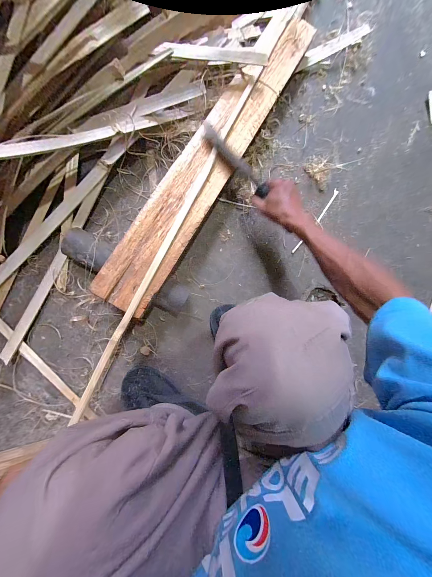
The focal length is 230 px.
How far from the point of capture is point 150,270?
45.1 centimetres

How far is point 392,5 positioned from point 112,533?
128.0cm

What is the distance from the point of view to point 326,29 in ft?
2.092

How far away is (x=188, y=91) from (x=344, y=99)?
0.474m

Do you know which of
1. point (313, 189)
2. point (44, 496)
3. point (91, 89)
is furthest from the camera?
point (313, 189)

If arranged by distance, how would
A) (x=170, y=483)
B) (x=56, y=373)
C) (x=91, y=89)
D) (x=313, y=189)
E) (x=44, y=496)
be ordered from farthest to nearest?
(x=313, y=189) → (x=56, y=373) → (x=91, y=89) → (x=170, y=483) → (x=44, y=496)

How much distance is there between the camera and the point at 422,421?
189 mm

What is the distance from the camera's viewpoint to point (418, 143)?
0.690 m

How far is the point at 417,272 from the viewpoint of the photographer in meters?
0.704

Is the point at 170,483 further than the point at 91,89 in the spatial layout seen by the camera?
No

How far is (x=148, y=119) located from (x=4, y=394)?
0.688m

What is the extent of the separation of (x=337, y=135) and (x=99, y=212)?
0.686 metres

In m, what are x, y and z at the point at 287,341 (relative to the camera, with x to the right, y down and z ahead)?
(0.054, 0.040, 0.169)

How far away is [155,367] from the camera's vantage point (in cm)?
55.0

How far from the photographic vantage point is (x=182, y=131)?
0.535 meters

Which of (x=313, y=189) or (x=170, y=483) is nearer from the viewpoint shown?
(x=170, y=483)

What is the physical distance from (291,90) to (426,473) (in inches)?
32.53

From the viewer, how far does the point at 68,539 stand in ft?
0.470

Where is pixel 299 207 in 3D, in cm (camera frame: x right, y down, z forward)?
(16.7, -16.1, 44.7)

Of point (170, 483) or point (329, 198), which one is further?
point (329, 198)

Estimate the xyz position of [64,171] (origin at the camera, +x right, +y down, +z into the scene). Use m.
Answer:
(-0.340, -0.262, 0.504)

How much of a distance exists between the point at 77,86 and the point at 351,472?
2.296ft

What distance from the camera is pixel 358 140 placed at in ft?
2.165
